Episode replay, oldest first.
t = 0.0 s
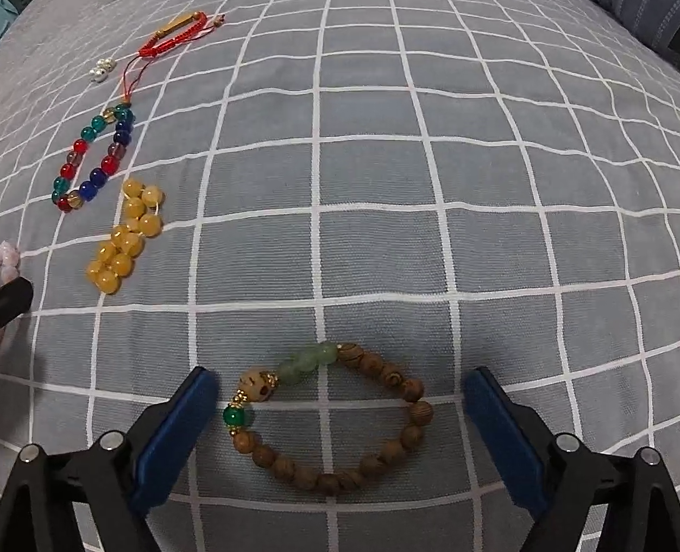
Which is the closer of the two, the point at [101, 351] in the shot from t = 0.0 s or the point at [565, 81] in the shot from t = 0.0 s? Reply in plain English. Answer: The point at [101, 351] in the shot from t = 0.0 s is nearer.
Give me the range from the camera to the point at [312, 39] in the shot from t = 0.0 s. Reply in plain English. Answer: Approximately 17.4 centimeters.
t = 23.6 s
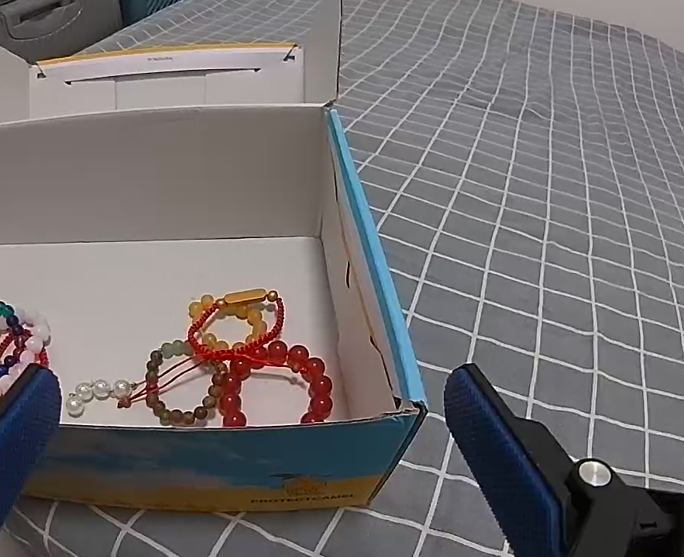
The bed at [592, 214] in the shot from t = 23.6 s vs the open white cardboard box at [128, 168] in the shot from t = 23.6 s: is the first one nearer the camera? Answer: Nope.
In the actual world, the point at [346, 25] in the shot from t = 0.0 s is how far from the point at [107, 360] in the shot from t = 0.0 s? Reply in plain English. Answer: Looks like 23.7 centimeters.
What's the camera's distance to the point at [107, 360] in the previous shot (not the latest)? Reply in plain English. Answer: Maybe 11.2 centimeters.
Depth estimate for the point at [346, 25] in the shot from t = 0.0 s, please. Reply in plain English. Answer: The depth is 18.0 centimeters.
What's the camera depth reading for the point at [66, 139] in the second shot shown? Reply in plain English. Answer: Roughly 29.6 centimeters from the viewpoint.
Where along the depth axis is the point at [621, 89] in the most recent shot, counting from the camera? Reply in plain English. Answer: The camera is 79.6 centimeters from the point at [621, 89] in the most recent shot.
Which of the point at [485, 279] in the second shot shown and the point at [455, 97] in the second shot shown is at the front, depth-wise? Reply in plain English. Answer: The point at [485, 279] in the second shot shown is nearer.
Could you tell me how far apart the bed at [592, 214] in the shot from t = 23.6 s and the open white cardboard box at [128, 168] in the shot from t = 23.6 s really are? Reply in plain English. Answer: 46.5 centimeters
